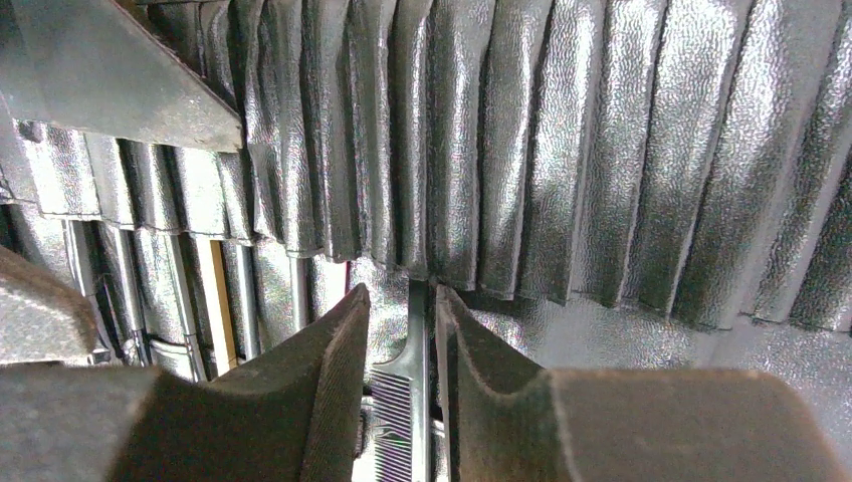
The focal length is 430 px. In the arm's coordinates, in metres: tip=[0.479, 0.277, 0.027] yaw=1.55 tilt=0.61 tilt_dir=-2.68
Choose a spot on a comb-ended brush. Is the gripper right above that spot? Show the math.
Comb-ended brush: pixel (400, 376)
Going straight down, the gripper lands at: (404, 295)
Gap right in the picture ~ -0.002 m
Gap up in the picture ~ -0.034 m
Picture right, in the arm's axes = (cos(yaw), sin(yaw)) = (cos(1.55), sin(1.55)) = (0.021, 1.000)
Picture up, in the arm's axes = (-sin(yaw), cos(yaw)) = (-1.000, 0.021)
Move = gap right * picture right + gap up * picture up = -0.002 * (0.021, 1.000) + (-0.034) * (-1.000, 0.021) = (0.034, -0.003) m
Goal = tip + move = (0.479, 0.277) + (0.034, -0.003) = (0.513, 0.274) m
Distance to move = sqrt(0.034**2 + (-0.003)**2) = 0.034 m
Lined up (within 0.02 m)? 0.034 >= 0.02, so no
